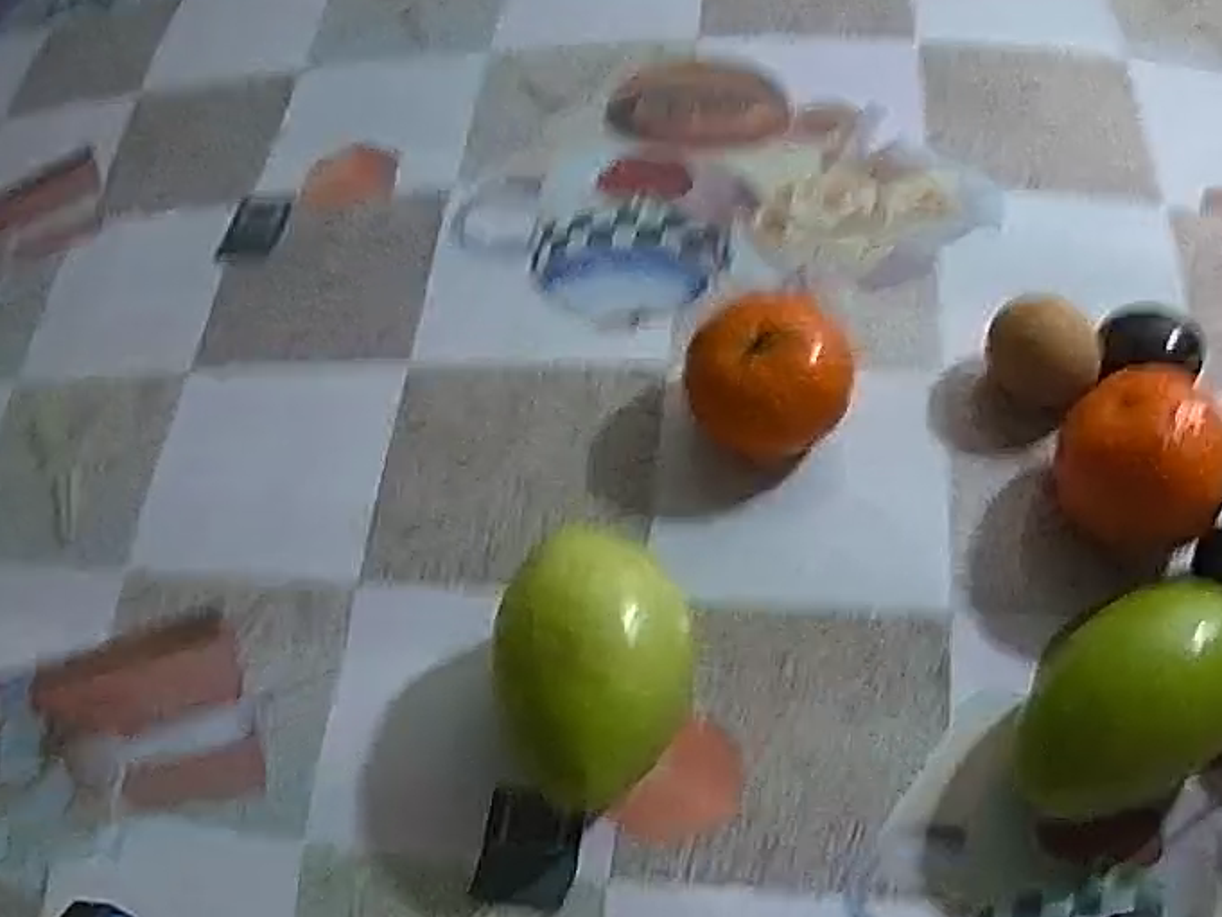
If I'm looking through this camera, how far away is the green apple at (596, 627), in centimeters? 19.5
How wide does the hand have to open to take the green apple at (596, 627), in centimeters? 3.6
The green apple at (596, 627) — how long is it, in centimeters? 5.2
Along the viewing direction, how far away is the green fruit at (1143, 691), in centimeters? 18.1
